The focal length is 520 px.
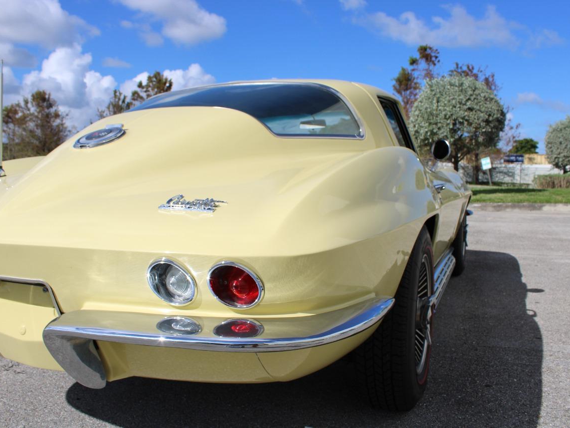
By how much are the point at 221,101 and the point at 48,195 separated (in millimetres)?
1044

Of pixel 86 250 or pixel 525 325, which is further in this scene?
pixel 525 325

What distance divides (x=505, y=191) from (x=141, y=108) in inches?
691

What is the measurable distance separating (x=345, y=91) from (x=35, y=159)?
6.86ft

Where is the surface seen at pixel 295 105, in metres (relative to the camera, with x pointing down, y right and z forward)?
(-0.55, 0.05, 2.65)

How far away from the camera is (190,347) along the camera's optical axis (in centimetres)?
148

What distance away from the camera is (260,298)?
1568mm

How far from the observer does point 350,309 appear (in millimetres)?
1671

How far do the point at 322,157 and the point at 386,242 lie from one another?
57 cm

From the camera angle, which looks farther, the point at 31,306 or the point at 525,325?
the point at 525,325

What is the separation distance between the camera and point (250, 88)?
2954 millimetres

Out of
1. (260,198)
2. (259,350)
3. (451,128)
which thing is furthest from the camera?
(451,128)

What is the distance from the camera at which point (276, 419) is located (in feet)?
7.12

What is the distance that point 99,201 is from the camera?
190 cm

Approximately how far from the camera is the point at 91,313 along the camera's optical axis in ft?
5.43

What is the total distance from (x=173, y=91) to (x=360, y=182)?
1.87 metres

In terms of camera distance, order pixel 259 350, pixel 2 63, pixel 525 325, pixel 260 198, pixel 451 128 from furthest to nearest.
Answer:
1. pixel 451 128
2. pixel 525 325
3. pixel 2 63
4. pixel 260 198
5. pixel 259 350

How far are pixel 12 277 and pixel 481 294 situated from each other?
363cm

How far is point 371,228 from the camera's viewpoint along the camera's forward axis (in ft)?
5.84

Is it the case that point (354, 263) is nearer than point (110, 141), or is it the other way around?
point (354, 263)

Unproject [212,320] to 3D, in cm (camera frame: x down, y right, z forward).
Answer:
(32, -22, 156)

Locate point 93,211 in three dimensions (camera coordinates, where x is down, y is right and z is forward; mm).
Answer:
(-9, -676, 1842)

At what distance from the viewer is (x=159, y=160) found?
218 centimetres
